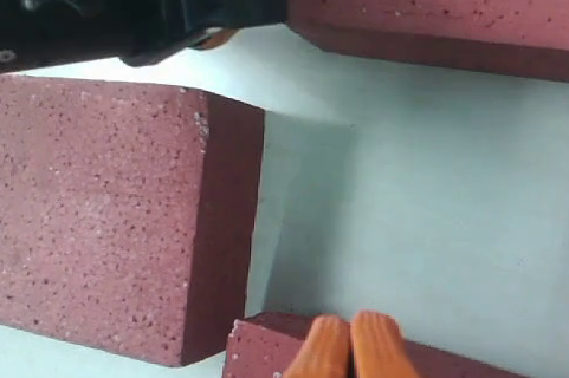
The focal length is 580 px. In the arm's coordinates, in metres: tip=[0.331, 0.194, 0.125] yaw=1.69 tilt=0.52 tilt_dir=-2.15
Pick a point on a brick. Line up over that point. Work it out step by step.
Brick: pixel (118, 187)
Spot straight below the gripper: (478, 271)
Error right in the image: about -0.147 m
Error up in the image: about 0.033 m
Image right, in the arm's axes = (cos(yaw), sin(yaw)) = (cos(1.69), sin(1.69)) = (-0.119, 0.993)
Image up, in the arm's axes = (-sin(yaw), cos(yaw)) = (-0.993, -0.119)
Move = error right * image right + error up * image up = -0.147 * (-0.119, 0.993) + 0.033 * (-0.993, -0.119) = (-0.015, -0.150) m
Goal = tip + move = (0.331, 0.194) + (-0.015, -0.150) = (0.316, 0.044) m
Length of the move = sqrt((-0.015)^2 + (-0.150)^2) = 0.151 m
Lined up to begin with (within 0.02 m)? 0.151 >= 0.02, so no
